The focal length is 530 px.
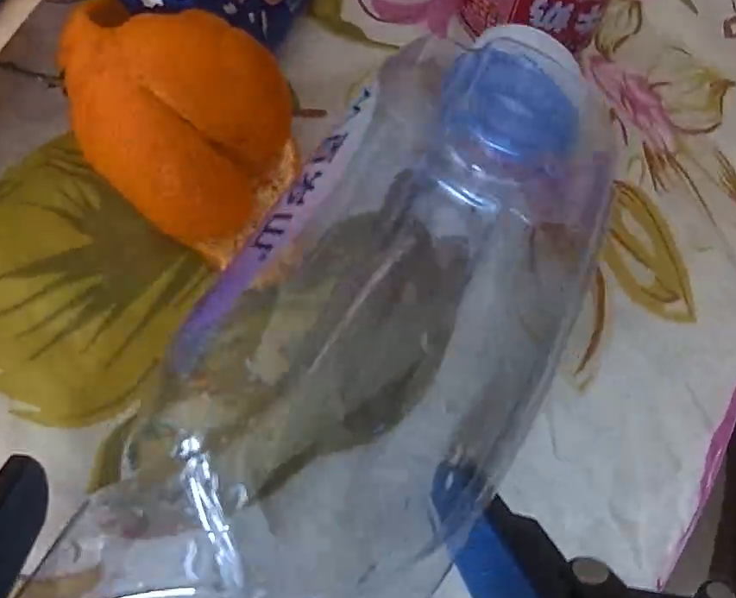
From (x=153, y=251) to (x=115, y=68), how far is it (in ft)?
0.154

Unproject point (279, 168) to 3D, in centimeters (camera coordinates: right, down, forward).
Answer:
(-2.0, -3.1, 12.1)

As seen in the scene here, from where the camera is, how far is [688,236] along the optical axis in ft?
0.495

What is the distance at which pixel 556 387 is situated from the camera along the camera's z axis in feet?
0.426

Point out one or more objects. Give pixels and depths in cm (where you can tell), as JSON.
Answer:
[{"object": "clear empty plastic bottle", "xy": [349, 383]}, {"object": "orange peel", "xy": [176, 124], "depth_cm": 10.5}]

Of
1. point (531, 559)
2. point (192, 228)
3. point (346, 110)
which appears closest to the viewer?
point (531, 559)

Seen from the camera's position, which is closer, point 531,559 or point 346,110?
point 531,559

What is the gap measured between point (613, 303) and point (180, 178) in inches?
4.63

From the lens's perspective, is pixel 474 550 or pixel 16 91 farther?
pixel 16 91

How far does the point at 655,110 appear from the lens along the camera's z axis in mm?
163

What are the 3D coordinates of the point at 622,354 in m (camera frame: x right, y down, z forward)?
(0.072, 0.014, 0.136)

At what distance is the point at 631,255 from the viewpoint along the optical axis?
0.475 ft

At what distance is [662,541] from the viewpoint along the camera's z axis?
12.2 centimetres

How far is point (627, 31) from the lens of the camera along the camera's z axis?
0.173 metres

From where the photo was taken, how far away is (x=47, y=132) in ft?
0.424

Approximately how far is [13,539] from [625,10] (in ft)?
0.851

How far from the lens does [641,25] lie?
0.176 m

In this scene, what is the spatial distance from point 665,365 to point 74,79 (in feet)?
0.563
